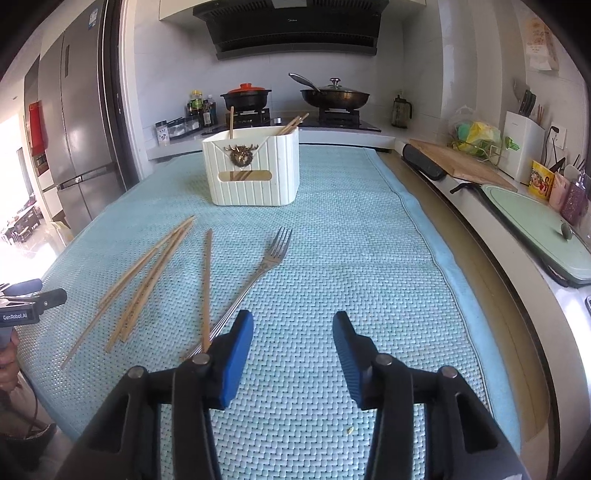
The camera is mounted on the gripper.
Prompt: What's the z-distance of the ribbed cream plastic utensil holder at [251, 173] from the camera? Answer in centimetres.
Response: Depth: 35.9 centimetres.

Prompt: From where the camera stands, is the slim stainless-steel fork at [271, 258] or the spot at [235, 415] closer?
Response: The spot at [235, 415] is nearer.

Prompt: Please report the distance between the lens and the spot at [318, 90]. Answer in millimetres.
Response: The depth is 737 millimetres.

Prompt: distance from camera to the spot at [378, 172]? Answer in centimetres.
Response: The depth is 53.3 centimetres.

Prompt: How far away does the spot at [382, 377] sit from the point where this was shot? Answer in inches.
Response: 2.6 inches or so.

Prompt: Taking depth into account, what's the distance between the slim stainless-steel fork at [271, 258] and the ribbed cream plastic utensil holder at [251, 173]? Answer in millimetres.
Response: 166 millimetres or so.

